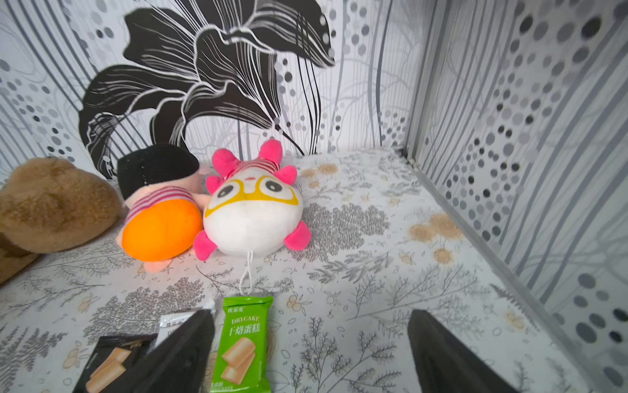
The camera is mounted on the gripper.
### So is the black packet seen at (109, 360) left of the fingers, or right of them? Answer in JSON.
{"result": "left"}

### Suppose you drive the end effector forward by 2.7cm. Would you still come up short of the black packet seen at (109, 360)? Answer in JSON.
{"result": true}

